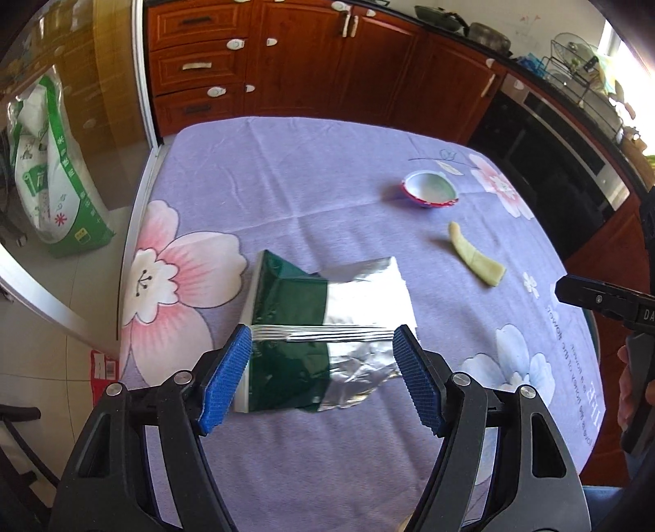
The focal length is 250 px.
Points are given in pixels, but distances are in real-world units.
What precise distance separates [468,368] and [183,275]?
0.767 ft

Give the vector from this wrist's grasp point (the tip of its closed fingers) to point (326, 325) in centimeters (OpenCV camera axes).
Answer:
(0.4, 0.0, 1.4)

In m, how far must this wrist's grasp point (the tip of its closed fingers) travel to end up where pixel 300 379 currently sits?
0.031

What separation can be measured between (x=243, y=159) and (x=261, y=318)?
0.606 feet

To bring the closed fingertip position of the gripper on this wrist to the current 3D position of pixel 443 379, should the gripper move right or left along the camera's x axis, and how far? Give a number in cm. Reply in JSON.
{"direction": "right", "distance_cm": 4.3}

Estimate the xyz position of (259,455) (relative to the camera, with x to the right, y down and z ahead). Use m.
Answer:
(-0.035, 0.112, 0.114)

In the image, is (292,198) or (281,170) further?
(281,170)

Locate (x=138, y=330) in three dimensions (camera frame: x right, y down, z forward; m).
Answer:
(-0.125, 0.045, 0.137)

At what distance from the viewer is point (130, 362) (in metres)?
0.124

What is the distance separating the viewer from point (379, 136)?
33.1 centimetres

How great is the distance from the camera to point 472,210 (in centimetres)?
28.3

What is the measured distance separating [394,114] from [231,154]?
4.195ft

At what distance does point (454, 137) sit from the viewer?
34.37 inches

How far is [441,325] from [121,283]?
803mm

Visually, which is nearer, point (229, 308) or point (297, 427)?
point (297, 427)

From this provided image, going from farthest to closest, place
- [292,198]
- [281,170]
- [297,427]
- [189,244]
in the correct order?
1. [281,170]
2. [292,198]
3. [189,244]
4. [297,427]

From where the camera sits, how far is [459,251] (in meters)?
0.225

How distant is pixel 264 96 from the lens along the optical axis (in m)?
0.928

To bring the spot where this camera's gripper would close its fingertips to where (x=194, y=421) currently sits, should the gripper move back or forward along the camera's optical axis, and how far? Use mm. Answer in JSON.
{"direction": "back", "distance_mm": 74}

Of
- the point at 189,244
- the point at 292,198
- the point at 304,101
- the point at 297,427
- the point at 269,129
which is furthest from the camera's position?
the point at 304,101

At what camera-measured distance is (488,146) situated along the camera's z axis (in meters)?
1.478

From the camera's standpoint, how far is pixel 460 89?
0.735 m

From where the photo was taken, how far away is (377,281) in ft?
0.550

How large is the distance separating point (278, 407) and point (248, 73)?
1150 mm

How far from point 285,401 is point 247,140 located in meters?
0.277

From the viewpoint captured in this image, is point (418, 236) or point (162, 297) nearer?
point (162, 297)

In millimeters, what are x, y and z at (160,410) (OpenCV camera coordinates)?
(-47, 43, 54)
